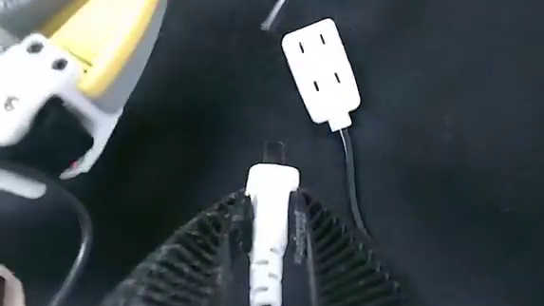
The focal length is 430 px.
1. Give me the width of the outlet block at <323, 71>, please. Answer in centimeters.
About 2.9 centimeters.
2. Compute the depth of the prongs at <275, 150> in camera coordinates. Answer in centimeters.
About 14.9 centimeters.
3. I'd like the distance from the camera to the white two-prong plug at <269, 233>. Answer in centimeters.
About 12.8 centimeters.
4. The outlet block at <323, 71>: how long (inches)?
About 2.2 inches.
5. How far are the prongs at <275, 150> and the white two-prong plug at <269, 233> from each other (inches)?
About 1.3 inches.
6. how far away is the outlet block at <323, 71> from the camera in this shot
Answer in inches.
About 8.8 inches.
